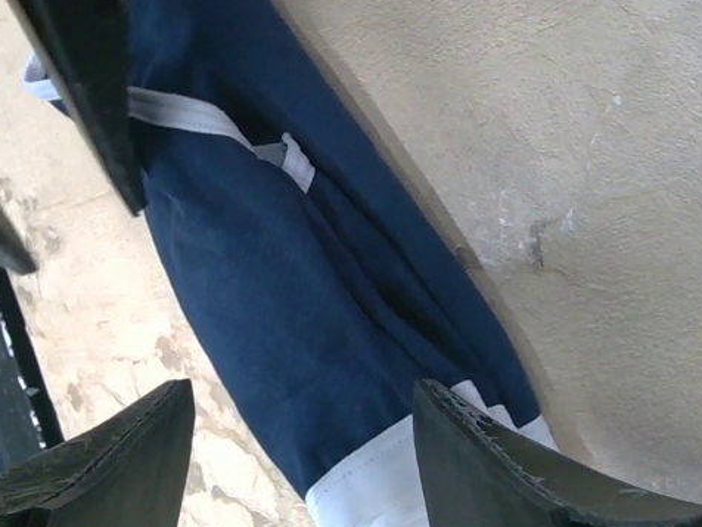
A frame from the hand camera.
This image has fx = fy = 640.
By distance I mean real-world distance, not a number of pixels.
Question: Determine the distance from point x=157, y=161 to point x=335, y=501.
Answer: Roughly 10.7 cm in a straight line.

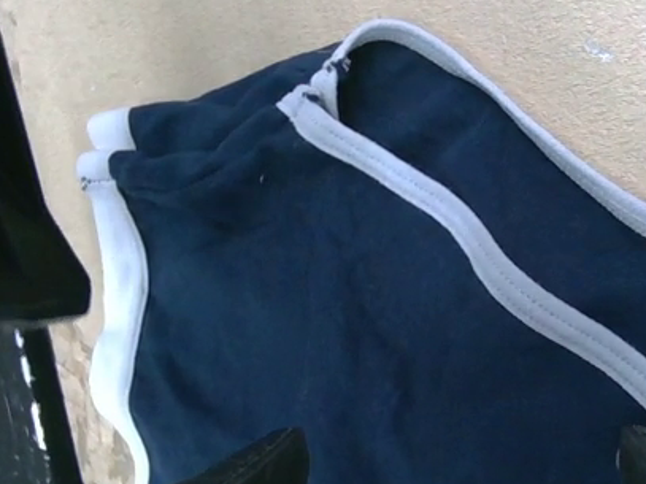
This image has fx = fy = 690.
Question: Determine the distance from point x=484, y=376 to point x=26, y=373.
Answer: Roughly 21.4 cm in a straight line.

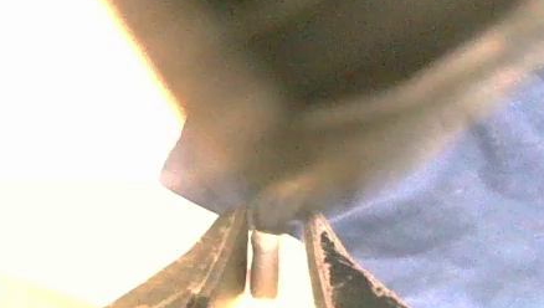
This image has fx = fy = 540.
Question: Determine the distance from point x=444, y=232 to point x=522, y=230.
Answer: Roughly 2.7 cm in a straight line.

